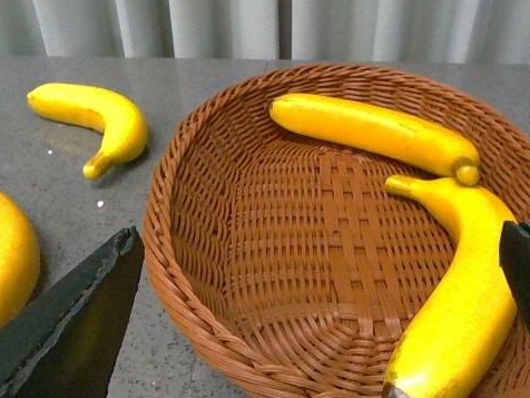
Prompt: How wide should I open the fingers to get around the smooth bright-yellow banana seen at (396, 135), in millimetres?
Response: Approximately 38 mm.

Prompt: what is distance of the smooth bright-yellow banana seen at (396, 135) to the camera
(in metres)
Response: About 0.366 m from the camera.

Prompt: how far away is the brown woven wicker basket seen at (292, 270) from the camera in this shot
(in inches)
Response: That's 11.2 in.

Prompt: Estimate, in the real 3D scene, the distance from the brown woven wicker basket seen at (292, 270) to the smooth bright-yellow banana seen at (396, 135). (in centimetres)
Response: I'd say 14.9 cm.

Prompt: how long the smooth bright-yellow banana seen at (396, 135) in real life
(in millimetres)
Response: Around 178 mm long.

